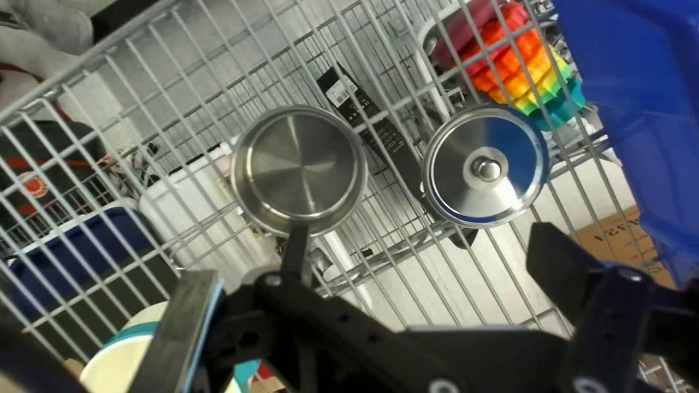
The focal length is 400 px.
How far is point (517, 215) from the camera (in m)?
0.331
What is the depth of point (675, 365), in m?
0.114
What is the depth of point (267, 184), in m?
0.318
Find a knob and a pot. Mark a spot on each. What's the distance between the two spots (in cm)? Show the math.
Knob: at (487, 169), depth ≈ 31.7 cm
Pot: at (300, 166), depth ≈ 31.6 cm
Difference across the image ≈ 14.8 cm
Depth difference = 31.7 - 31.6 = 0.1 cm
Distance = √(difference across the image² + depth difference²) = √(14.8² + 0.1²) = 14.8 cm
